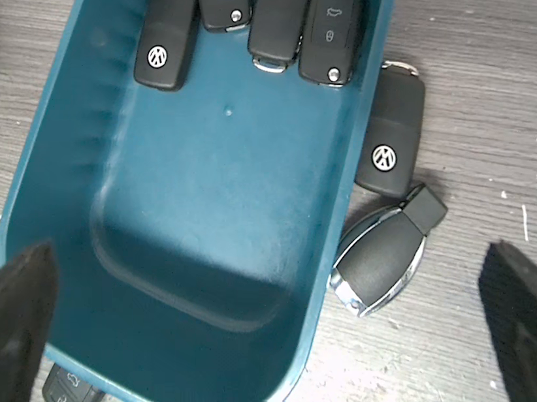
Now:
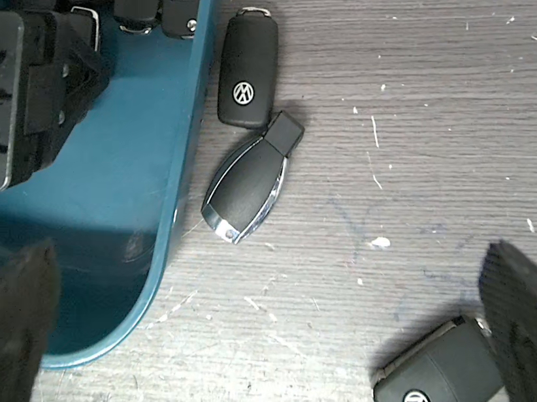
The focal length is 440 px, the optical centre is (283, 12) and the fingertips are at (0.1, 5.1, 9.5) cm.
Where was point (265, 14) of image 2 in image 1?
[411, 71]
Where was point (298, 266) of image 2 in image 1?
[424, 352]
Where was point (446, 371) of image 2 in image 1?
out of view
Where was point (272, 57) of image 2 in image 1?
[416, 121]
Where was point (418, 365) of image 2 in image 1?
out of view
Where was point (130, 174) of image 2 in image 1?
[250, 216]
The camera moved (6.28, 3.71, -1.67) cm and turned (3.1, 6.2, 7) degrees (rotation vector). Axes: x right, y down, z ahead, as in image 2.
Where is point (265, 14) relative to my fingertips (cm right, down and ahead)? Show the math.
In image 1: (411, 71)
Lens distortion: small
With the camera's turn undone = (411, 71) rotated by (-3.1, -6.2, -7) degrees = (369, 81)
Disparity in x = 369 − 265 = 104 px
Pixels from centre = 369 − 283 = 86 px
Depth = (focal length × move right − pixels from centre × move ahead) / disparity = (440 × 6.28 − 86 × (-1.67)) / 104 = (2763.2 − (-143.62)) / 104 = 2906.82 / 104 = 28.0 cm
Right of the camera = (x − centre x) × depth / focal length = (265 − 283) × 28.0 / 440 = -1.1 cm
Down from the camera = (y − centre y) × depth / focal length = (14 − 12) × 28.0 / 440 = 0.1 cm
Offset = (right, down, depth) − fingertips = (-1.1, 0.1, 28.0) − (0.1, 5.1, 9.5) = (-1.2, -5.0, 18.5) cm
Between the fingers? no
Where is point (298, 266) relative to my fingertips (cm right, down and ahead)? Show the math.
In image 1: (424, 352)
Lens distortion: small
With the camera's turn undone = (424, 352) rotated by (-3.1, -6.2, -7) degrees = (420, 362)
Disparity in x = 420 − 298 = 122 px
Pixels from centre = 420 − 283 = 137 px
Depth = (focal length × move right − pixels from centre × move ahead) / disparity = (440 × 6.28 − 137 × (-1.67)) / 122 = (2763.2 − (-228.79)) / 122 = 2991.99 / 122 = 24.5 cm
Right of the camera ≈ 0.9 cm
Down from the camera ≈ 13.2 cm
Offset = (right, down, depth) − fingertips = (0.9, 13.2, 24.5) − (0.1, 5.1, 9.5) = (0.8, 8.1, 15.0) cm
Between the fingers? no
